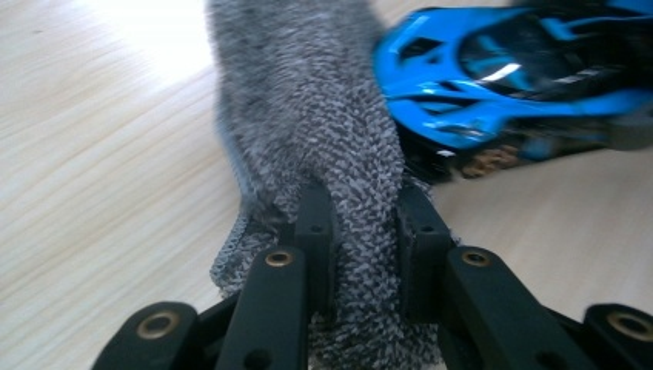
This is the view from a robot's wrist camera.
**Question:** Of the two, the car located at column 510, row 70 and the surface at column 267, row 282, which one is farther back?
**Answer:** car located at column 510, row 70

